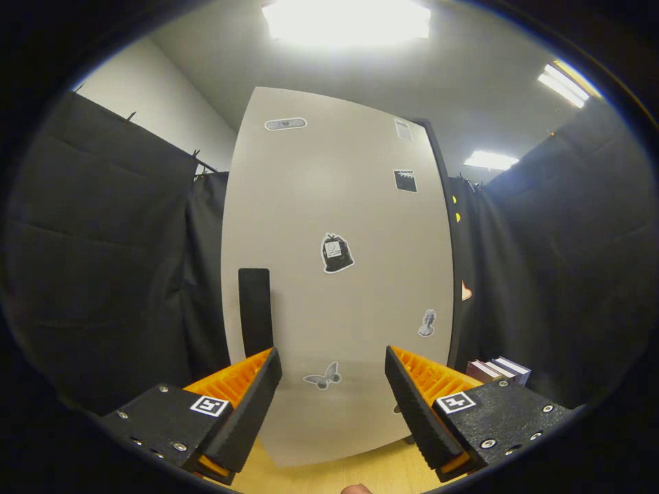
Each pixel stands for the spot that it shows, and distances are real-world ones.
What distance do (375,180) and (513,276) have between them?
97.2cm

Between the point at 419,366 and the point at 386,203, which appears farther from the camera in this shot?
the point at 386,203

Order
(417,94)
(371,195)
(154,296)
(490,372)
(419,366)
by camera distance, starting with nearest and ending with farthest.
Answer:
(419,366) < (371,195) < (490,372) < (154,296) < (417,94)

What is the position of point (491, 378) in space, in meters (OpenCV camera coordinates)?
(0.416, 0.378, 0.339)

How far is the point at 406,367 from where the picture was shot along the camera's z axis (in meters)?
0.108

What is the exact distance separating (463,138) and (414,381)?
119.38 inches

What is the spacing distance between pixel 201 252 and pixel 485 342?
1413mm

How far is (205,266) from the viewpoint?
2.687ft

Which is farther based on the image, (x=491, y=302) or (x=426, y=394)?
(x=491, y=302)

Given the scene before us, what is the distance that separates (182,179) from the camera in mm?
892

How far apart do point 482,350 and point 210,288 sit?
4.268 feet

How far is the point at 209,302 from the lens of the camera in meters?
0.769

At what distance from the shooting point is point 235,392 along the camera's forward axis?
8.1cm

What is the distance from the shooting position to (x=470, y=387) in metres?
0.068

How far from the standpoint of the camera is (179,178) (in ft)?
2.864

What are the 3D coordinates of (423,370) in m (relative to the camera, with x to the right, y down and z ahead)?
(0.055, 0.081, 0.100)

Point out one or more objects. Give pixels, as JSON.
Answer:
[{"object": "handle", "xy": [254, 309]}, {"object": "door", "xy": [336, 226]}]

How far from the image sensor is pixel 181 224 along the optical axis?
33.64 inches
